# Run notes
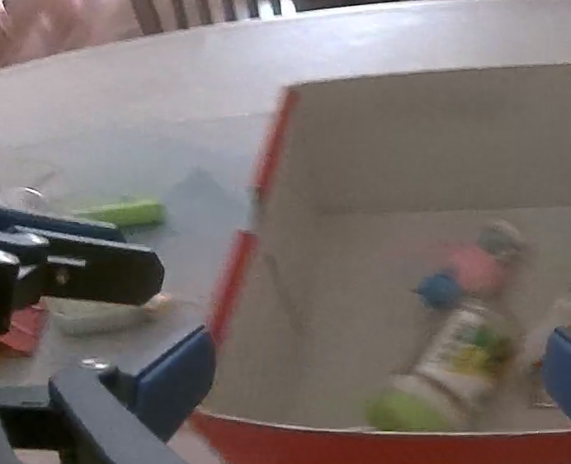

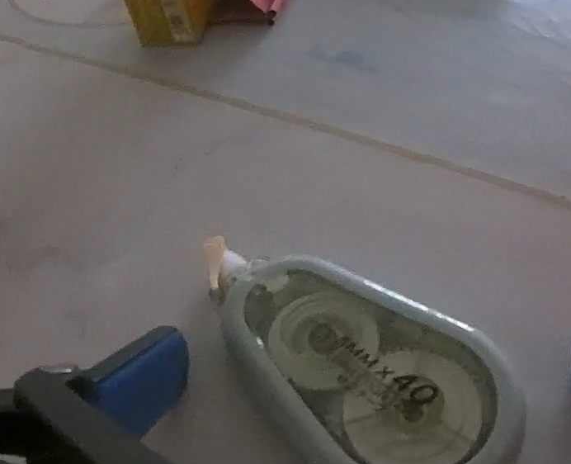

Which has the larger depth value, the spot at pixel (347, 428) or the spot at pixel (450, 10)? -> The spot at pixel (450, 10)
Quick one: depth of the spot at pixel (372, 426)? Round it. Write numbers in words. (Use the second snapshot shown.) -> Twelve centimetres
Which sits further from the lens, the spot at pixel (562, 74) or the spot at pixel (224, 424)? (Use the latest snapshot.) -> The spot at pixel (562, 74)
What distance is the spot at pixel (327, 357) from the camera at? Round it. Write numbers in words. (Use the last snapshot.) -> Thirteen centimetres
